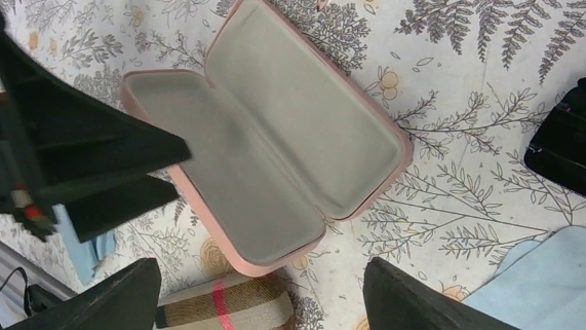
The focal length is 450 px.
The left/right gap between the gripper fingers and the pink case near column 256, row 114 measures 4 mm to the left.
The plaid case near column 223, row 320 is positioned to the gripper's left.
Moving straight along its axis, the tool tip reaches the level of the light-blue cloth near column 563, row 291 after 30 mm.
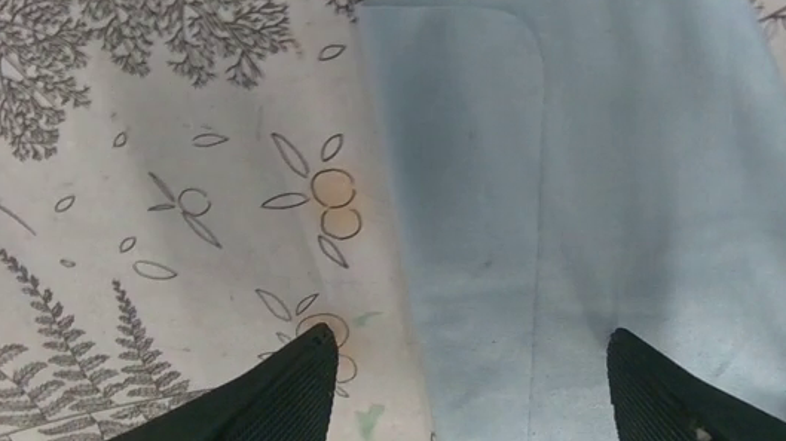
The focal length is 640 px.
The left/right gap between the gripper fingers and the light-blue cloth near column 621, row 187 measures 32 mm to the right.
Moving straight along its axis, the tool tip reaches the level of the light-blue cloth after 19 mm.
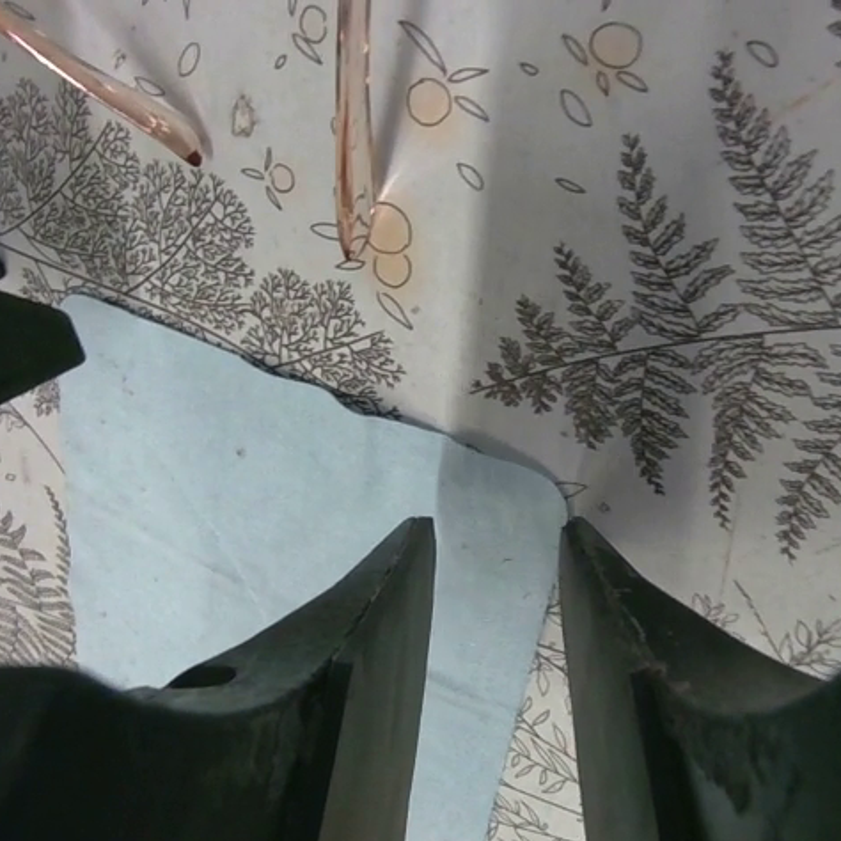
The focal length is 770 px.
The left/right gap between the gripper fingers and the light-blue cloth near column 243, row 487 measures 61 mm to the left.
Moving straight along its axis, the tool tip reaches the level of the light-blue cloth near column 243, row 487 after 27 mm.
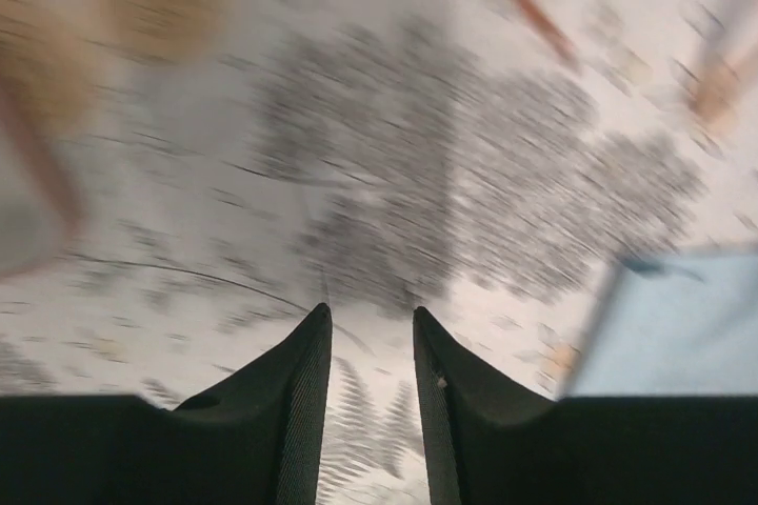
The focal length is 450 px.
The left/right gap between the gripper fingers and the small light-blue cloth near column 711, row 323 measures 120 mm to the right.
